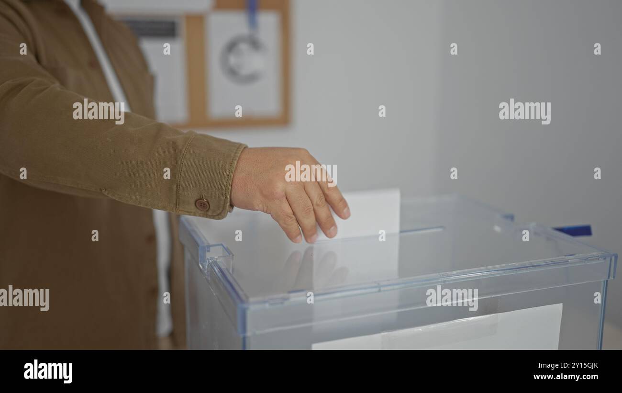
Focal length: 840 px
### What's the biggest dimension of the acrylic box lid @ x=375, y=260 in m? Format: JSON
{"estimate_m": 0.458}

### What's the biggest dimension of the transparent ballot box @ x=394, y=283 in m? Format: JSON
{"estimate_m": 0.432}

